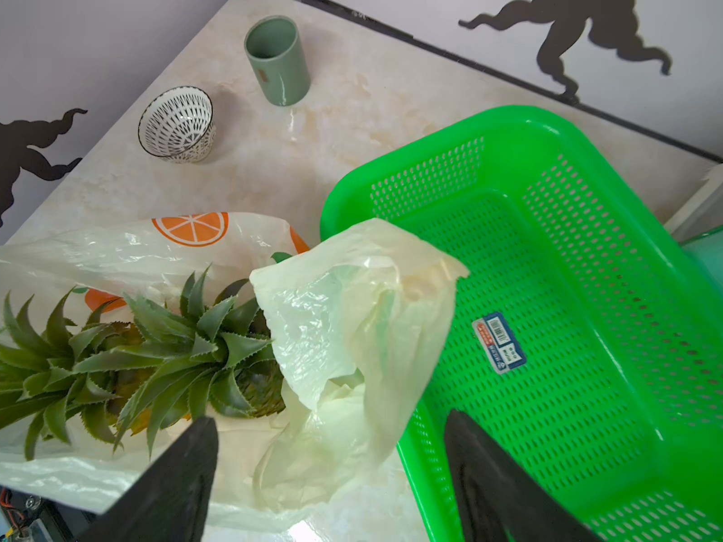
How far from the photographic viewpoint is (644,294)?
303 mm

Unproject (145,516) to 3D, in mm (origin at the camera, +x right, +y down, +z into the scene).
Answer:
(-44, 46, 58)

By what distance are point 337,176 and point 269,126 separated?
0.471ft

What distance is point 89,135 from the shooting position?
19.99 inches

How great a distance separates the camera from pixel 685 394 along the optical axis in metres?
0.30

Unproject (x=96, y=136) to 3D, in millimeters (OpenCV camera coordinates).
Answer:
(-505, -239, 518)

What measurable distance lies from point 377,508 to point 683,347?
304mm

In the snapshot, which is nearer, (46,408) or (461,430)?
(461,430)

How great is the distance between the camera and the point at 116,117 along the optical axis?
52.9cm

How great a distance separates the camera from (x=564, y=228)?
1.143ft

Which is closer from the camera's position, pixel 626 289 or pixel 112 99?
pixel 626 289

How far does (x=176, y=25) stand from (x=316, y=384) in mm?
704

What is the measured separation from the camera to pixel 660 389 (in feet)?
1.04

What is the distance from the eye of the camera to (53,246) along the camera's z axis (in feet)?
0.63

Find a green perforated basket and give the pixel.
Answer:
(564, 281)

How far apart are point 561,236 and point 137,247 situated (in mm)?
410

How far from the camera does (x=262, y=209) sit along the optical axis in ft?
1.38

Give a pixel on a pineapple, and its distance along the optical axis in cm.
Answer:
(188, 347), 17.8 cm
